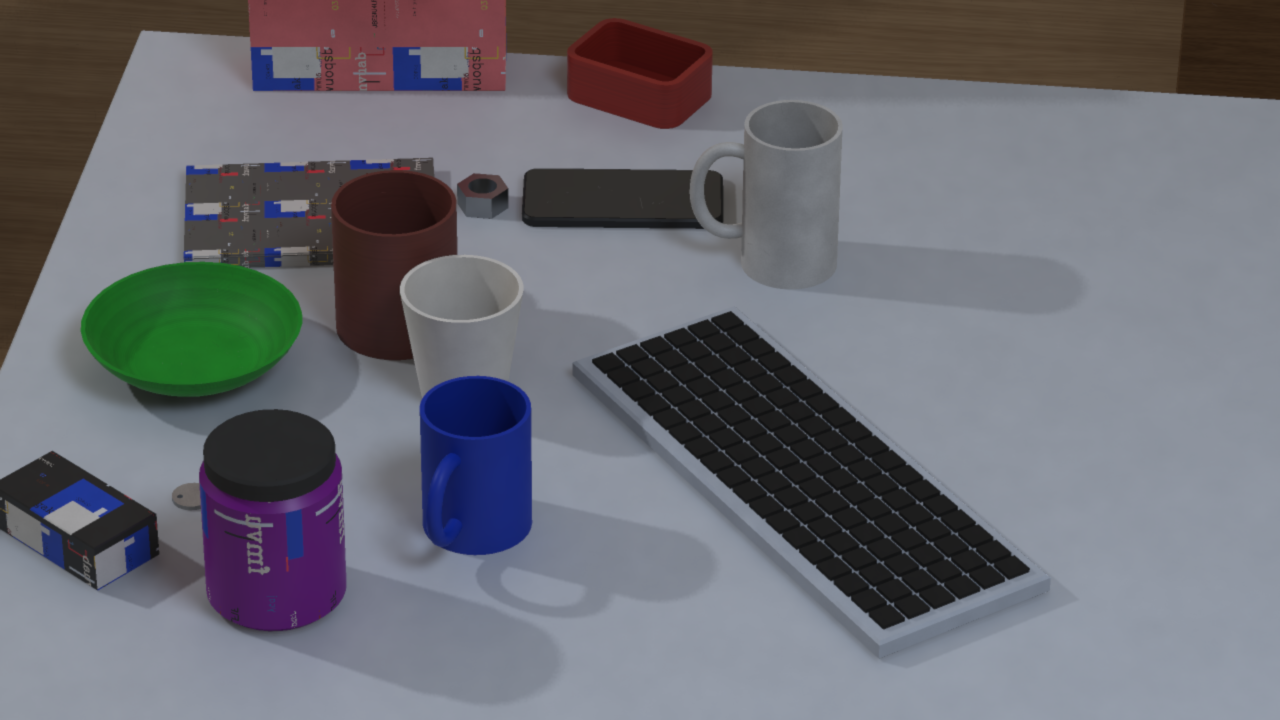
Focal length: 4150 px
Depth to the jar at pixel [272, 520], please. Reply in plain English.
Measured from the camera, the jar at pixel [272, 520] is 2.50 meters away.

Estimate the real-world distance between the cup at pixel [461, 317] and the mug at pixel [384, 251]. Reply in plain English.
The direct distance between the cup at pixel [461, 317] and the mug at pixel [384, 251] works out to 0.07 meters.

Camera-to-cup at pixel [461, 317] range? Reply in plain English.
Looking through the camera, the cup at pixel [461, 317] is about 2.77 meters away.

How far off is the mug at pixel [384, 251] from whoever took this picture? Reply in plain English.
The range from the camera to the mug at pixel [384, 251] is 2.75 meters.

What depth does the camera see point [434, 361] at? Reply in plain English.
The range from the camera to point [434, 361] is 2.72 meters.

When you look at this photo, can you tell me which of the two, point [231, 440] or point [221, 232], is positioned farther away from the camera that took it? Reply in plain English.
Given point [231, 440] and point [221, 232], the farther one from the lens is point [221, 232].

